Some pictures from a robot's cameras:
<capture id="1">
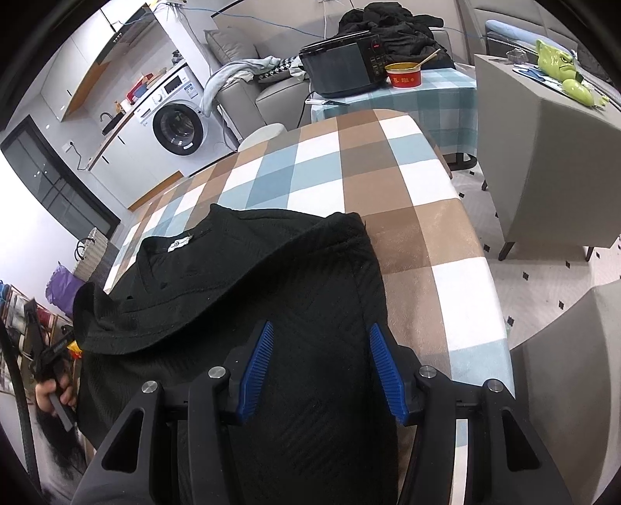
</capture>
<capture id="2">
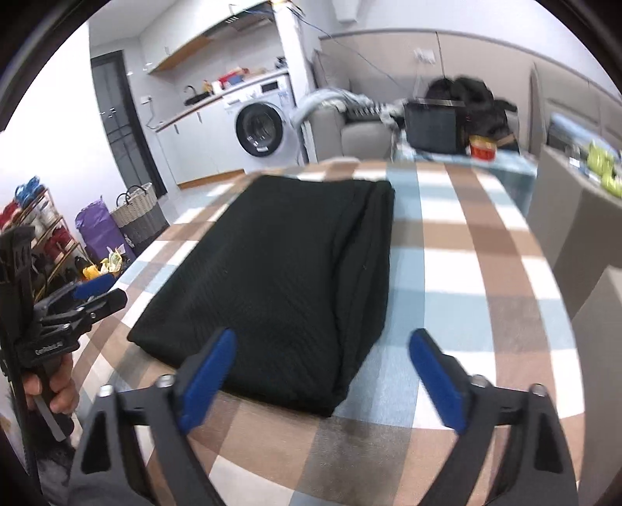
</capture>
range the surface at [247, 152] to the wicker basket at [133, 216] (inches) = 50.9
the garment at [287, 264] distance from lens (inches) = 10.8
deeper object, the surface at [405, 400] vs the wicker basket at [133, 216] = wicker basket at [133, 216]
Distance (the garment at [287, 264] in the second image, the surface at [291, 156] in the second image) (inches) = 80.4
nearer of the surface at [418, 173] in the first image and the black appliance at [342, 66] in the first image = surface at [418, 173] in the first image
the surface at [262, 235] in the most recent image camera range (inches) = 12.9
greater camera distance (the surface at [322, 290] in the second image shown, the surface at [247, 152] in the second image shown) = surface at [247, 152] in the second image shown
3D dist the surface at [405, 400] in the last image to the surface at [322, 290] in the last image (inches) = 5.1
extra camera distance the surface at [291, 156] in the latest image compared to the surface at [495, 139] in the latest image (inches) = 48.4
